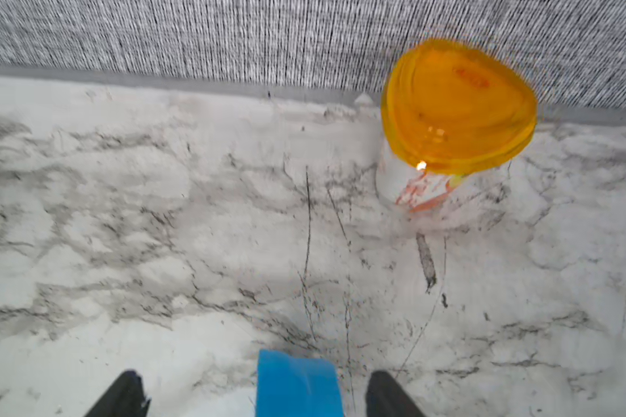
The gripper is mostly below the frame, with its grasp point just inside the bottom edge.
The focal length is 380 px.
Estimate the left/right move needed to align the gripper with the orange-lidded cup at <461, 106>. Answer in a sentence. The sideways correction needed to align the end effector with the orange-lidded cup at <461, 106> is 128 mm right.
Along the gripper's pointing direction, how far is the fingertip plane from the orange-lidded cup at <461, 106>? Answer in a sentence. The approach depth from the fingertips to the orange-lidded cup at <461, 106> is about 178 mm.
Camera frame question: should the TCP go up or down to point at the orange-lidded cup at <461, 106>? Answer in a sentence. Per the wrist feed, pointing the jaws at the orange-lidded cup at <461, 106> needs a move up.
